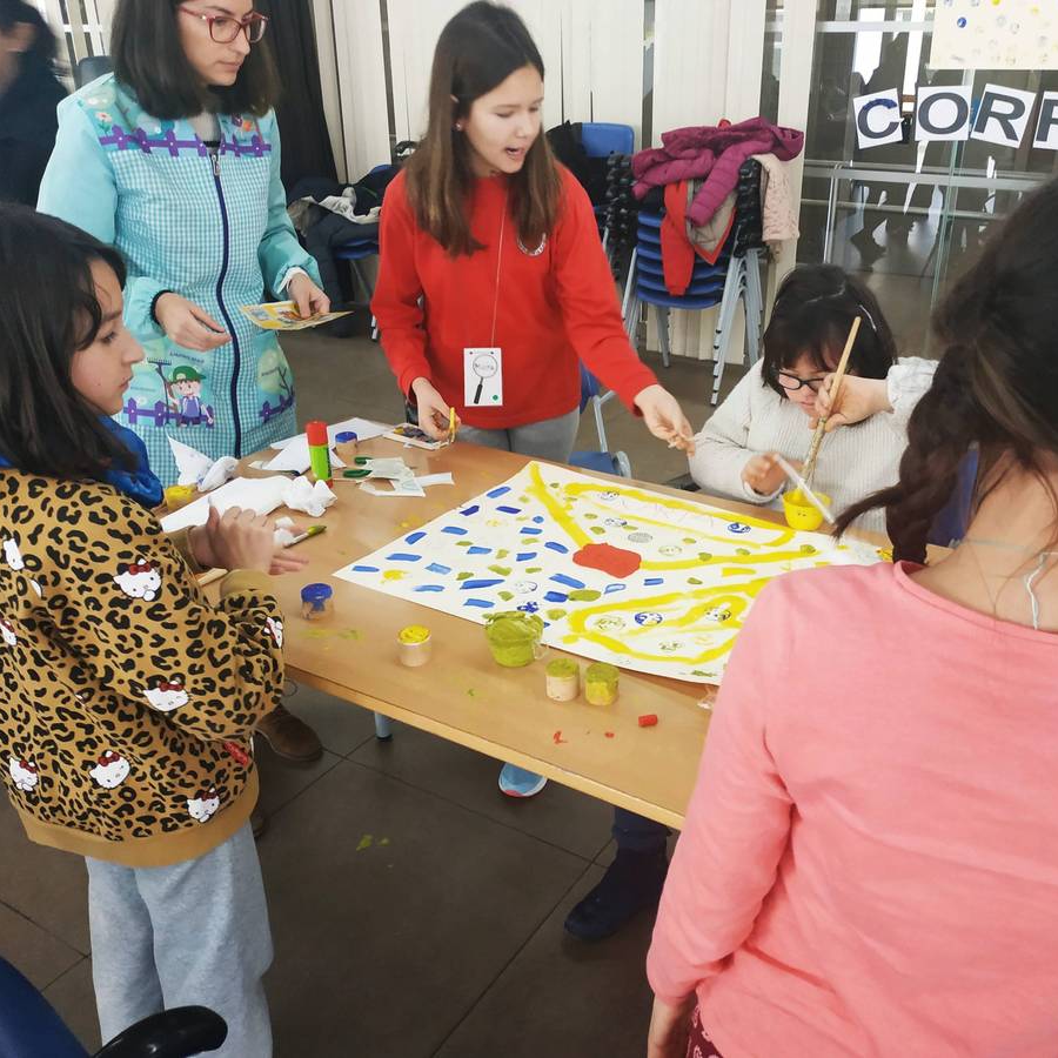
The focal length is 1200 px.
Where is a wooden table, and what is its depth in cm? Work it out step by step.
Pixel: (468, 663)
Opposite edges: (299, 523), (688, 790)
Span in the image = √((688 - 299)² + (790 - 523)²) = 472 px
Physical span ≈ 52.3 cm
Distance from the camera = focal length × physical span / span in the image = 1200 × 52.3 / 472 = 133.0 cm
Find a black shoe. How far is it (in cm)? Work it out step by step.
Pixel: (620, 895)
Opposite edges: (571, 936), (667, 851)
Span in the image = √((667 - 571)² + (936 - 851)²) = 128 px
Physical span ≈ 18.9 cm
Distance from the camera = focal length × physical span / span in the image = 1200 × 18.9 / 128 = 177.2 cm
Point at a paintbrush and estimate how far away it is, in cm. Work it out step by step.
Pixel: (832, 401)
Opposite edges: (805, 479), (857, 316)
Span in the image = √((857 - 805)² + (479 - 316)²) = 171 px
Physical span ≈ 25.4 cm
Distance from the camera = focal length × physical span / span in the image = 1200 × 25.4 / 171 = 178.2 cm
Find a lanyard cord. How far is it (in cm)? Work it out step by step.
Pixel: (497, 274)
Opposite edges: (493, 346), (503, 203)
Span in the image = √((503 - 493)² + (346 - 203)²) = 143 px
Physical span ≈ 22.5 cm
Distance from the camera = focal length × physical span / span in the image = 1200 × 22.5 / 143 = 188.8 cm
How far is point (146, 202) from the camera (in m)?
1.77
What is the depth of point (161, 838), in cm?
126.8
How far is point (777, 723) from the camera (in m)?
0.93
